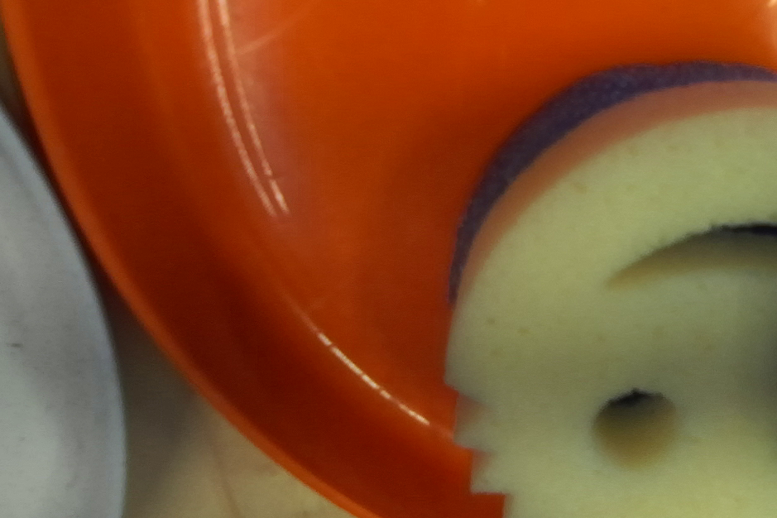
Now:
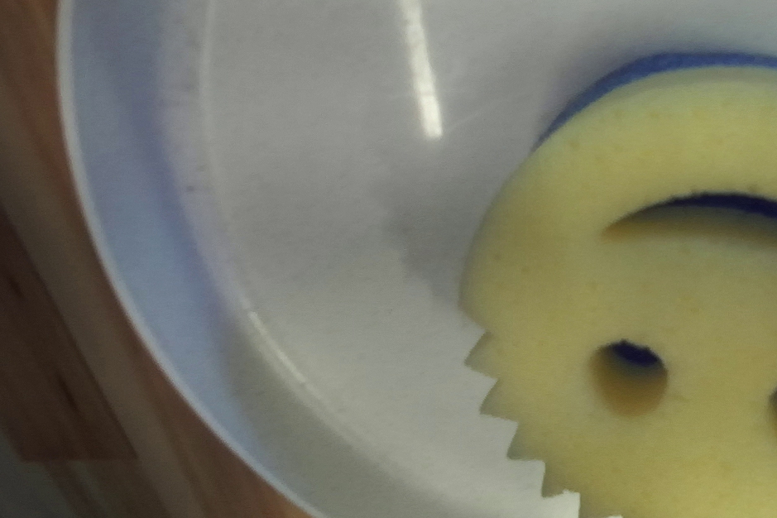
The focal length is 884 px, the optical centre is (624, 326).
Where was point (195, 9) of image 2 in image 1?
out of view
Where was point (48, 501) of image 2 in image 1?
out of view
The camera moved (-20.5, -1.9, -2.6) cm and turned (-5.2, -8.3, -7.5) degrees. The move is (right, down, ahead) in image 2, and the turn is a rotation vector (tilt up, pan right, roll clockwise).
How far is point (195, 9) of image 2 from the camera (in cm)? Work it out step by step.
Same point in image 1: out of view, so can't triangulate
Depth ≈ 17.2 cm
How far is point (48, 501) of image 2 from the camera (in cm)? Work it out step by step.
Same point in image 1: out of view, so can't triangulate
Depth ≈ 26.2 cm
